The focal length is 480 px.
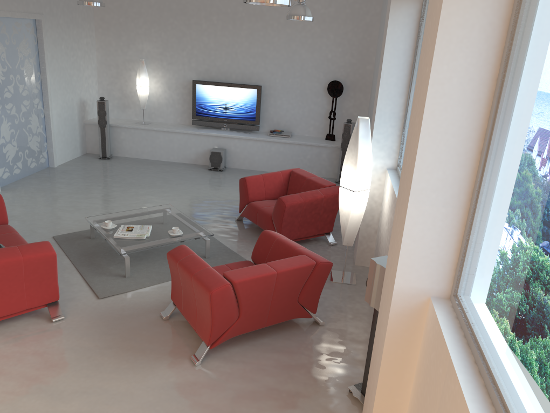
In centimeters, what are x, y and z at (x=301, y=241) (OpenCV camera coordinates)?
(34, 45, 621)

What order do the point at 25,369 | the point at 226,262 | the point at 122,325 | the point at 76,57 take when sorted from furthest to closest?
the point at 76,57 > the point at 226,262 > the point at 122,325 > the point at 25,369

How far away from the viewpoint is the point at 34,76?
25.8 ft

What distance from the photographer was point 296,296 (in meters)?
4.04

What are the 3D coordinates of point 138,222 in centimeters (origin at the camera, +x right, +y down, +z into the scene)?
(-162, 19, 568)

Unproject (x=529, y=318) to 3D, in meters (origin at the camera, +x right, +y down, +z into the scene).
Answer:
(0.89, 0.39, 1.67)

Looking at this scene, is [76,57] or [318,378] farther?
[76,57]

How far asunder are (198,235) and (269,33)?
16.9ft

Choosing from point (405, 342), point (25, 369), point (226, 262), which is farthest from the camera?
point (226, 262)

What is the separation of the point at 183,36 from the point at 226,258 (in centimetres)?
551

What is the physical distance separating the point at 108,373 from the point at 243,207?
10.6 feet

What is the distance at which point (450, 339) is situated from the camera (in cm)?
224

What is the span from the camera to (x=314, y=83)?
363 inches

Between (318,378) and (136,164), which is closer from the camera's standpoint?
(318,378)

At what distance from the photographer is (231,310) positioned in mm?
3703

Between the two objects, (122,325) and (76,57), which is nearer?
(122,325)

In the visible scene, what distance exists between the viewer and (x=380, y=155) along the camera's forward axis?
5194mm

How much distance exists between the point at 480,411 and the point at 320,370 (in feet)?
6.96

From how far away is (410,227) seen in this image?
8.19 ft

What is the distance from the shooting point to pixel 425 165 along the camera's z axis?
238cm

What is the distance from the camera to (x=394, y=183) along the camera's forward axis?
469cm

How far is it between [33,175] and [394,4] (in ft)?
21.0

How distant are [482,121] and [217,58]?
7743mm
